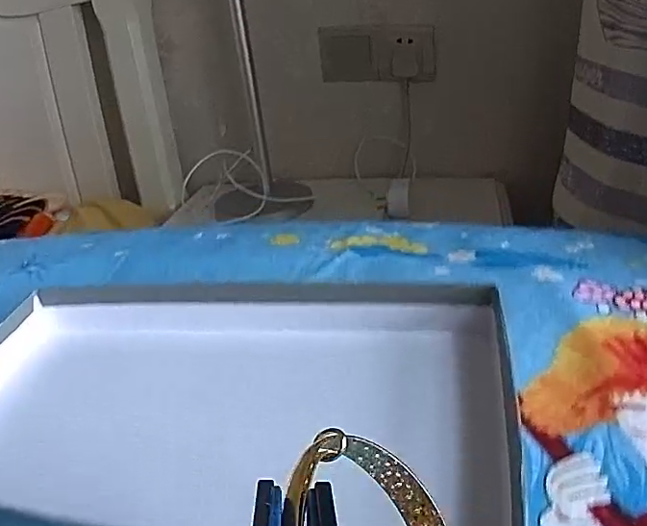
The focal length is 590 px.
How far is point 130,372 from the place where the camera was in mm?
323

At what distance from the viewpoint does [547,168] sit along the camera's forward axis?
2.995 feet

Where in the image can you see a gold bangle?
(410, 501)

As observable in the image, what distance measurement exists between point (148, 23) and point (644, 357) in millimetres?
880

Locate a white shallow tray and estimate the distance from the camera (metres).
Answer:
[506,395], 0.250 metres

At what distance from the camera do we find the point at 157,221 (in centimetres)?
97.6

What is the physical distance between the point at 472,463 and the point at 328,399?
0.082 metres

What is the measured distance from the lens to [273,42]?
90.8cm

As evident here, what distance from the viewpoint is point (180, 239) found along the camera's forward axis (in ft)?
1.536

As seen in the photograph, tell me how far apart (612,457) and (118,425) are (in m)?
0.245

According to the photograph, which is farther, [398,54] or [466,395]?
[398,54]

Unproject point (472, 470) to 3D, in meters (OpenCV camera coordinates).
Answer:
(0.065, 0.087, 0.237)

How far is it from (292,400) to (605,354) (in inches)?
6.85

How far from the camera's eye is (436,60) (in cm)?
87.3

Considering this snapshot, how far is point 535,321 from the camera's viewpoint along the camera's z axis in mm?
334

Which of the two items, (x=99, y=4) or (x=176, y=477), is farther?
(x=99, y=4)

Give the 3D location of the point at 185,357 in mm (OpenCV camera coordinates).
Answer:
(-79, 53, 331)

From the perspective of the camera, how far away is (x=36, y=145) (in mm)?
1016

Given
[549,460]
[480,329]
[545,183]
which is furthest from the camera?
[545,183]
